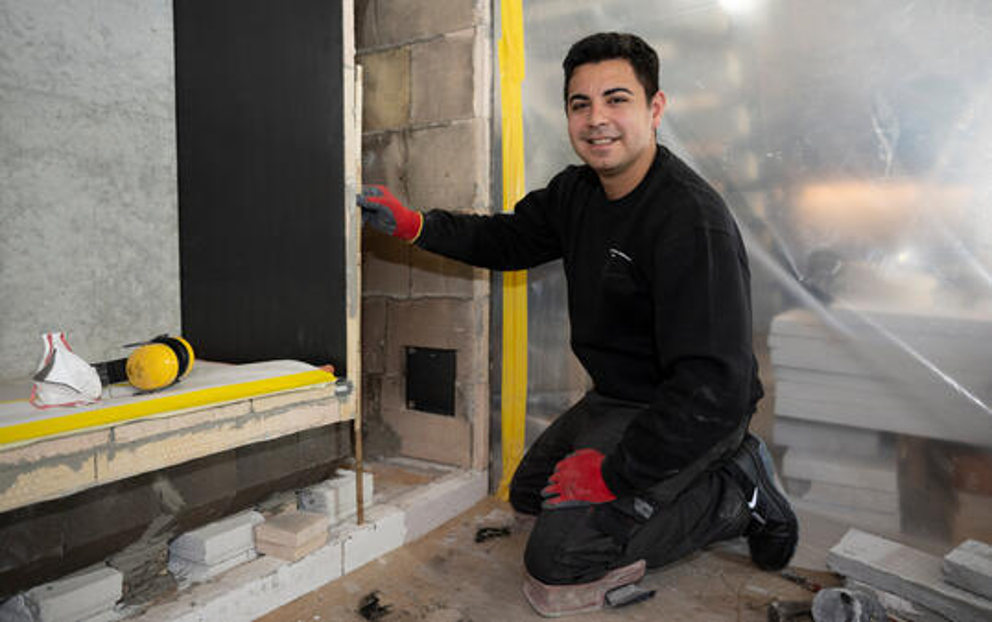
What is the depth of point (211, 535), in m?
1.394
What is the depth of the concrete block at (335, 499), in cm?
164.6
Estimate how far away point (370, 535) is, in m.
1.636
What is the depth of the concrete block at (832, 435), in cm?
164.8
